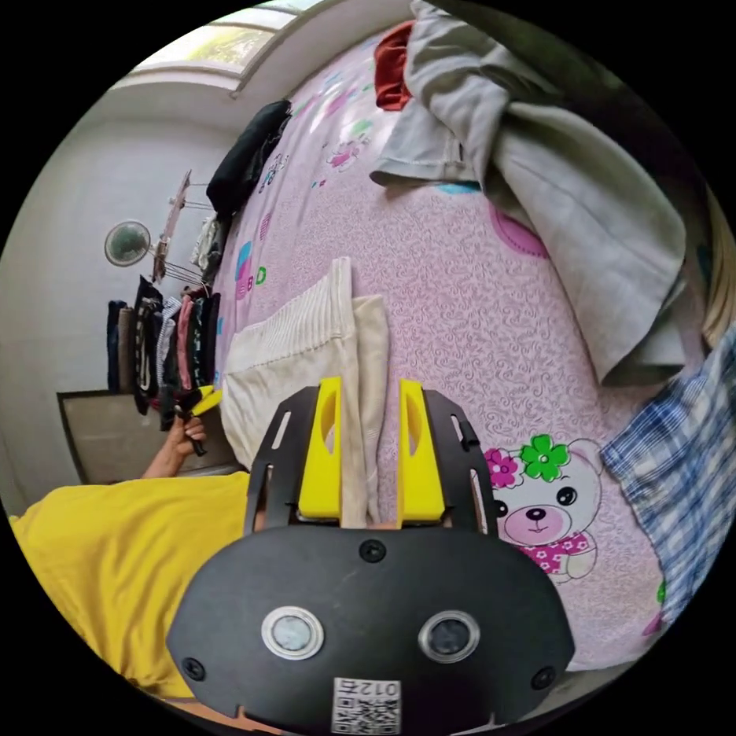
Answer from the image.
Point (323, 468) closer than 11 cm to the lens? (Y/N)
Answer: Y.
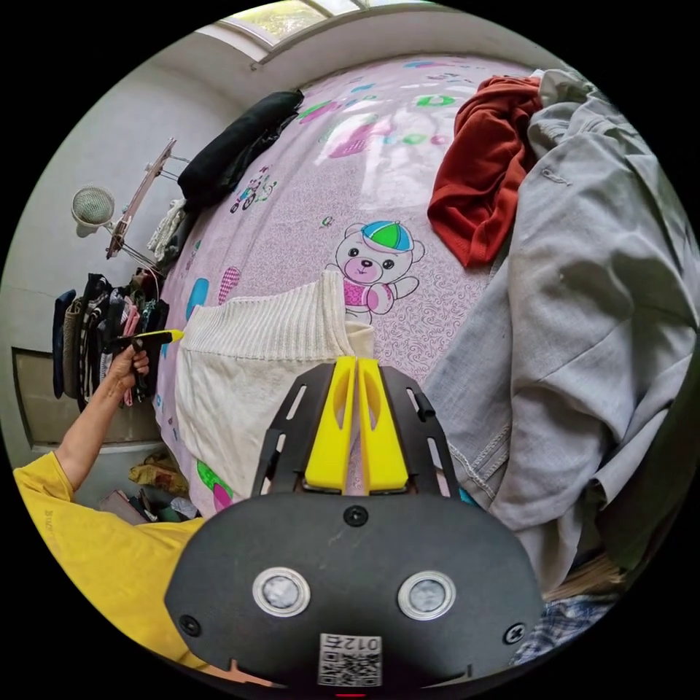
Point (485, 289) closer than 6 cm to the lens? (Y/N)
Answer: N.
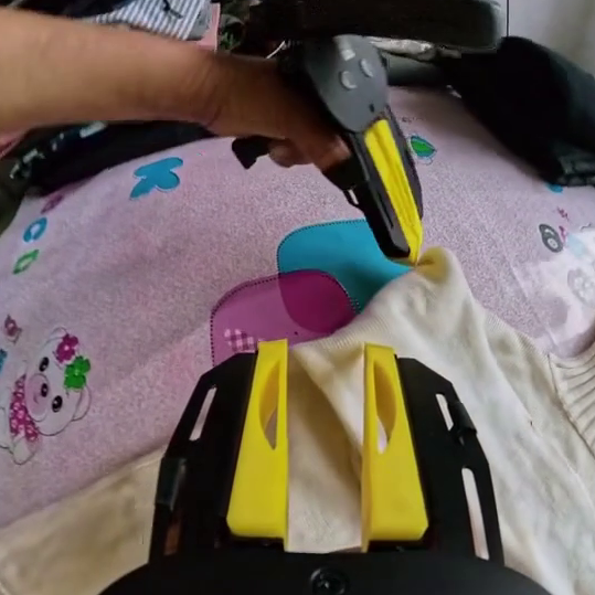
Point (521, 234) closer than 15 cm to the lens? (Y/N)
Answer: N.
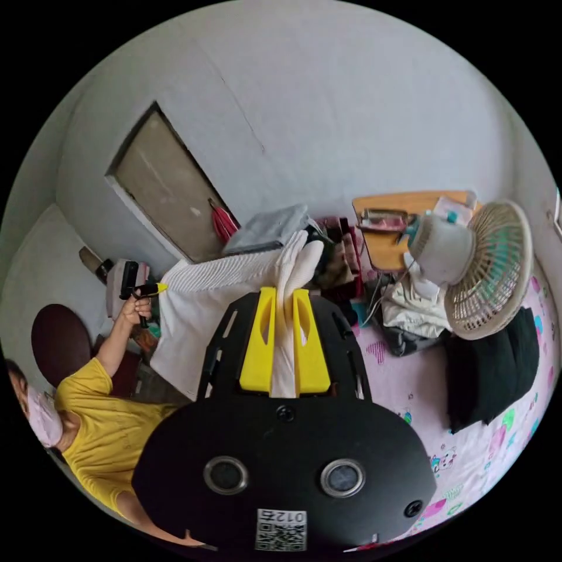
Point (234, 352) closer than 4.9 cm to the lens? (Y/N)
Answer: N.
